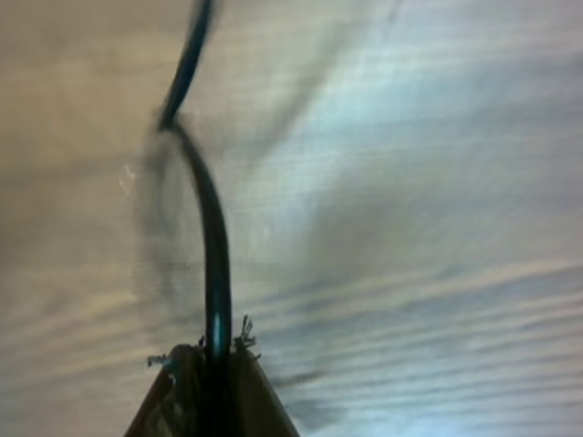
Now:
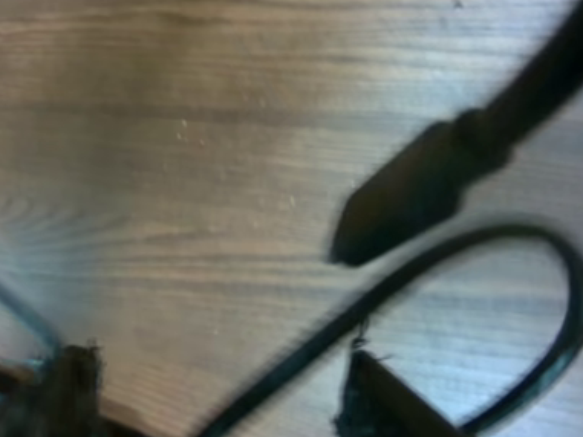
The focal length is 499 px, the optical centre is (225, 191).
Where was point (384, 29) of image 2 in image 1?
[327, 43]
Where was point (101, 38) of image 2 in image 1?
[19, 101]
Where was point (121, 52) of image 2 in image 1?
[45, 112]
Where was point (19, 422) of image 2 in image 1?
on the gripper
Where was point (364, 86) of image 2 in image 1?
[319, 99]
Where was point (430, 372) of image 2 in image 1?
[449, 384]
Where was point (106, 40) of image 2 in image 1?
[25, 102]
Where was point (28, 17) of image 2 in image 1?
out of view
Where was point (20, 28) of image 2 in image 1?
out of view
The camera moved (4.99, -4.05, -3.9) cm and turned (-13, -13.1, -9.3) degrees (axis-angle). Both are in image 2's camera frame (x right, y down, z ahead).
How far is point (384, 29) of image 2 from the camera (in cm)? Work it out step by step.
Match in image 1: (327, 43)
Lens distortion: small
With the camera's turn undone = (327, 43) rotated by (13, 13.1, 9.3) degrees = (510, -78)
Parallax in x = 510 - 384 = 126 px
Pixels from centre = 510 - 225 = 285 px
Depth = (focal length × move right - pixels from centre × move ahead) / parallax = (499 × 4.99 - 285 × (-3.9)) / 126 = (2490.01 - (-1111.5)) / 126 = 3601.51 / 126 = 28.6 cm
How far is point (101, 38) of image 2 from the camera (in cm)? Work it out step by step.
Match in image 1: (19, 101)
Lens distortion: small
With the camera's turn undone = (19, 101) rotated by (13, 13.1, 9.3) degrees = (159, -37)
Parallax in y = -37 - 38 = -75 px
Pixels from centre = -37 - 191 = -228 px
Depth = (focal length × move down - pixels from centre × move ahead) / parallax = (499 × (-4.05) - (-228) × (-3.9)) / (-75) = (-2020.95 - 889.2) / (-75) = -2910.15 / (-75) = 38.8 cm
